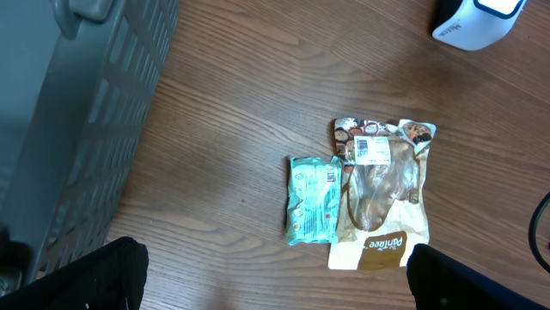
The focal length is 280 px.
With the gripper as reference, the green packet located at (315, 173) sits to the right.
The remaining forward travel before the fingers are even with the green packet is 0.261 meters.
